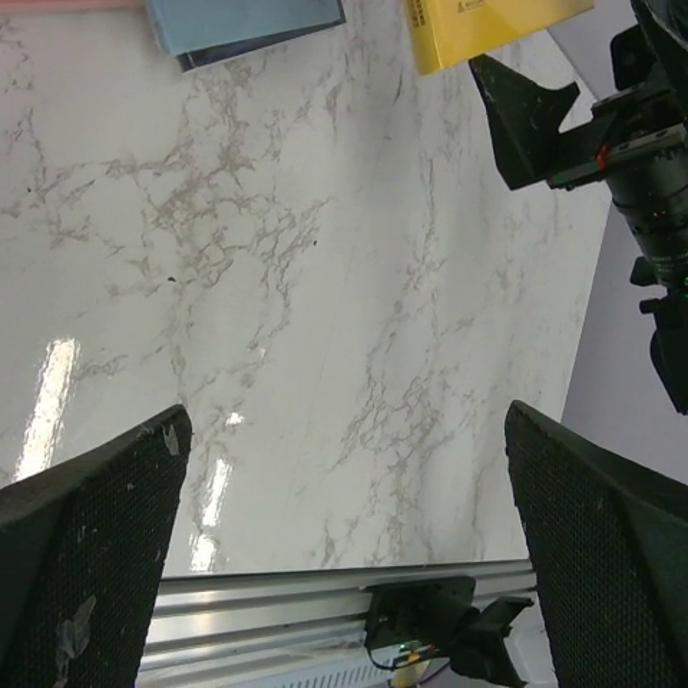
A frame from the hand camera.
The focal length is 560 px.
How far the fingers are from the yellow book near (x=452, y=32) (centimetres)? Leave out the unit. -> 23.5
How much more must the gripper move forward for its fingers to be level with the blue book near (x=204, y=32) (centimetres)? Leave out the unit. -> 29.6
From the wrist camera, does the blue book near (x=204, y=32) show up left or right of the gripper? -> left
